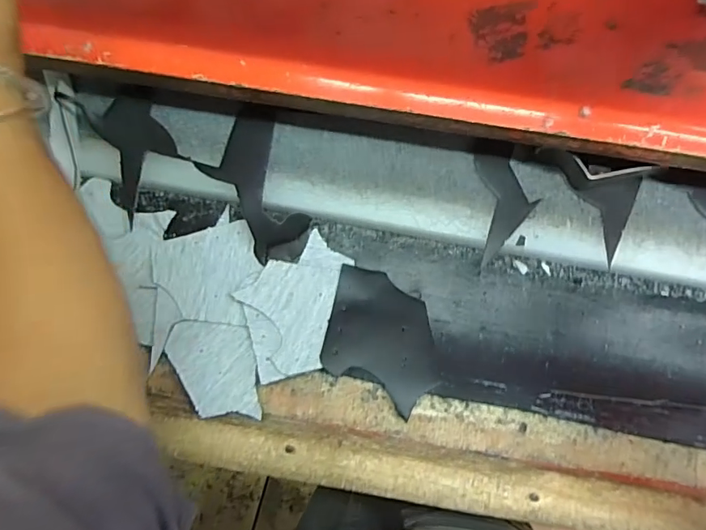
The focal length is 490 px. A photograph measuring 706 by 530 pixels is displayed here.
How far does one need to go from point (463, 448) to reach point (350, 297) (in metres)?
0.171

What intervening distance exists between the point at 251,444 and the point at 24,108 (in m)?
0.278

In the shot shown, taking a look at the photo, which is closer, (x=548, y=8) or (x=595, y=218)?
(x=548, y=8)

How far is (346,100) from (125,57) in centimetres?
18.8

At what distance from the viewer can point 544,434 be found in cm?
42.1

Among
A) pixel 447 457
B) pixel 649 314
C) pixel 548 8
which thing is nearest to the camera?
pixel 548 8

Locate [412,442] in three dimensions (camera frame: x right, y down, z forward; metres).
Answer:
(0.054, 0.157, 0.423)

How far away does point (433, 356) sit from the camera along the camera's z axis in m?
0.443

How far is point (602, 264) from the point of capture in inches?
16.85

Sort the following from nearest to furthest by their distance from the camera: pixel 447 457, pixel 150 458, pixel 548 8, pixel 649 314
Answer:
pixel 150 458
pixel 548 8
pixel 447 457
pixel 649 314

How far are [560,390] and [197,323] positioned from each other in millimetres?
336

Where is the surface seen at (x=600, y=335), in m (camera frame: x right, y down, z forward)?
(0.235, 0.068, 0.446)

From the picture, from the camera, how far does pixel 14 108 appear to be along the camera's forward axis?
267 millimetres

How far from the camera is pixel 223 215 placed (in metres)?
0.492

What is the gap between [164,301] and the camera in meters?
0.460

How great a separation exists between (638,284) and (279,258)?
0.347 metres

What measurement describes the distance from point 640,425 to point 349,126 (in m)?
0.374

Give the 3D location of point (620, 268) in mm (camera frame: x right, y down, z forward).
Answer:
(242, 4, 426)

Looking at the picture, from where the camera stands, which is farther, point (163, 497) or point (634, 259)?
point (634, 259)

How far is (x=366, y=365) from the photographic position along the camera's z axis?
17.11 inches

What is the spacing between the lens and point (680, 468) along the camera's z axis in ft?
1.332

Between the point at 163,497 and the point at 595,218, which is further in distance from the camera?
the point at 595,218

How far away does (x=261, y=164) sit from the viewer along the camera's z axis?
0.462m
